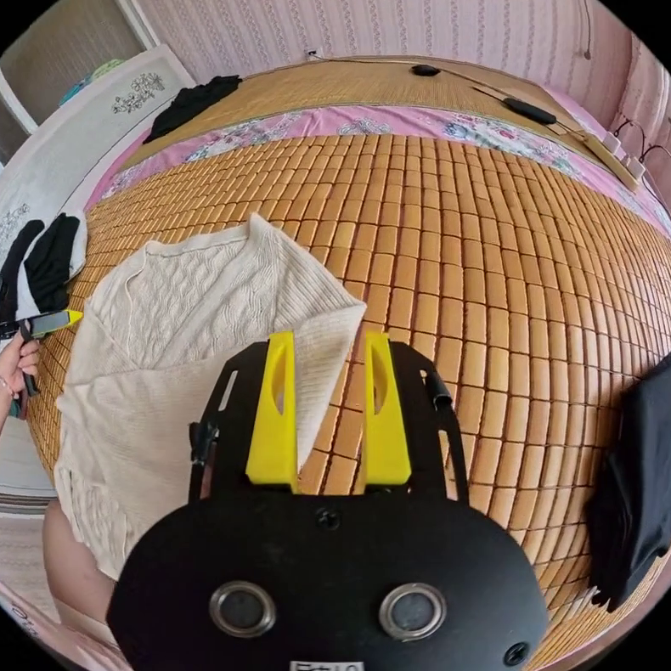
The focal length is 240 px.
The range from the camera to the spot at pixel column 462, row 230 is 9 in.
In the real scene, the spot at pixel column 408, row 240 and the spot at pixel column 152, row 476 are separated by 15 in, point to point.
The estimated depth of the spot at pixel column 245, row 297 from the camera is 9 in.
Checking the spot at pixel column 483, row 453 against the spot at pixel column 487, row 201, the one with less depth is the spot at pixel column 483, row 453.
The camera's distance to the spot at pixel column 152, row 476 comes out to 7 in.
